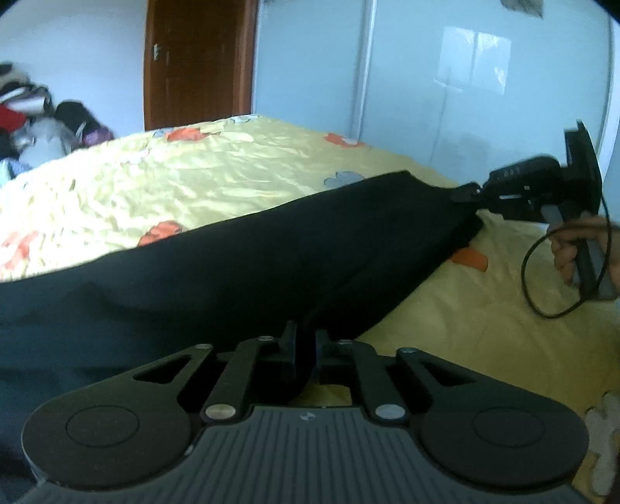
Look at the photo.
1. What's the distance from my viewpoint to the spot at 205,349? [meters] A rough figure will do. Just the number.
0.09
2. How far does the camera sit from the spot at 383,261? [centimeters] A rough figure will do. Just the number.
20
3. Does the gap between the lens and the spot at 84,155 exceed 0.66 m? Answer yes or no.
No.
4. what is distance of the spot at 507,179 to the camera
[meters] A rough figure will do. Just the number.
0.23
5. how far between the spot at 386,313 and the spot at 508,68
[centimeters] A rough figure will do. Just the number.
70
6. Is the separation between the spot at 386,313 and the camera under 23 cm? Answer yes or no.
Yes.
